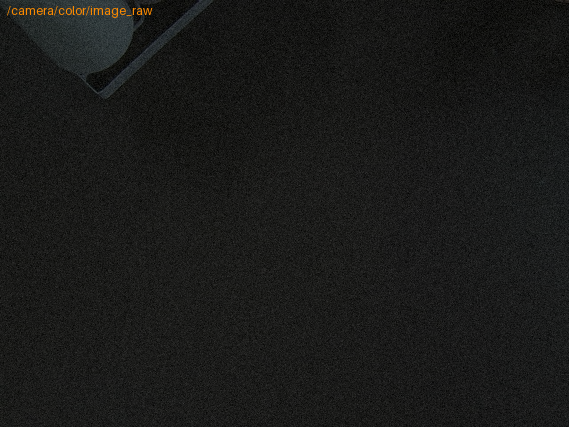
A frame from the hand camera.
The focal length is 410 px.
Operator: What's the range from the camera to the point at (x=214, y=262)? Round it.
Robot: about 39 centimeters
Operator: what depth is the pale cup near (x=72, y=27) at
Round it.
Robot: about 28 centimeters
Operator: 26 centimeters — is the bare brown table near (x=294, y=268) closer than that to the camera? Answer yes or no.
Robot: no
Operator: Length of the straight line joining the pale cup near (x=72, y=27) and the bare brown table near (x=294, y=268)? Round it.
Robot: about 26 centimeters
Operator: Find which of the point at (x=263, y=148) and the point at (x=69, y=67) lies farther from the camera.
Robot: the point at (x=263, y=148)
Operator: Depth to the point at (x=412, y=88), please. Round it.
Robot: about 40 centimeters
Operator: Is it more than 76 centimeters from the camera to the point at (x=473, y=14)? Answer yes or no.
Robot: no
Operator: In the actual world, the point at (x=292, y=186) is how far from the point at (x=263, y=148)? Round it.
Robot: about 5 centimeters
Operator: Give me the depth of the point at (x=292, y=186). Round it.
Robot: about 40 centimeters
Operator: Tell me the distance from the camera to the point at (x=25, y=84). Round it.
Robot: about 41 centimeters
